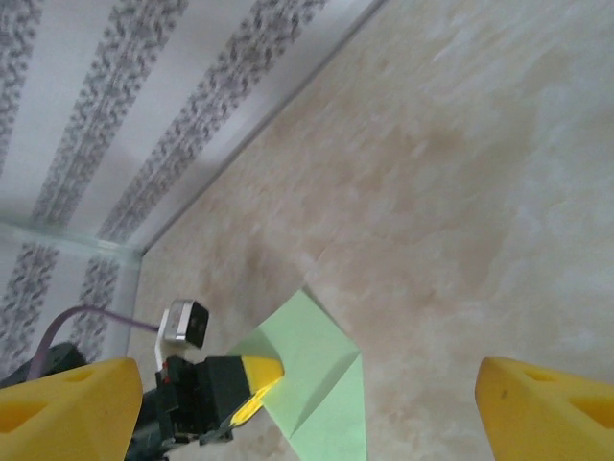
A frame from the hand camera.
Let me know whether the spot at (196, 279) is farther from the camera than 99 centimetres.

No

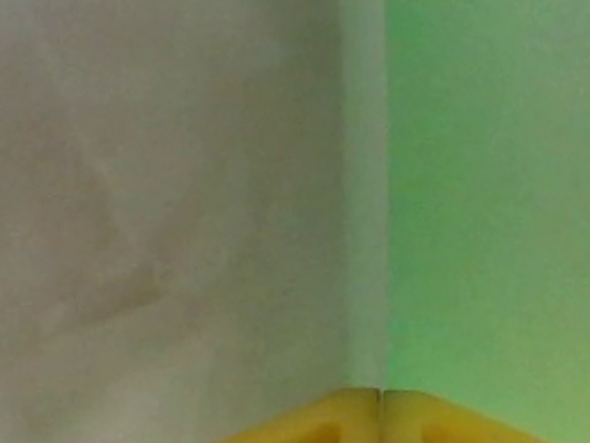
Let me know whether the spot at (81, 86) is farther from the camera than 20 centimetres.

No

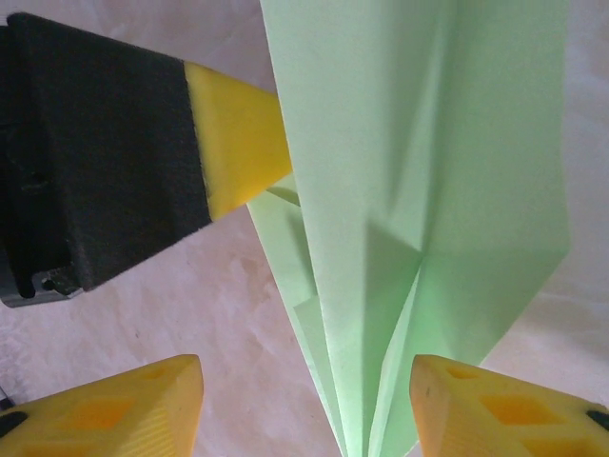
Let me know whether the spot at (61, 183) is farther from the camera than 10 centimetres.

No

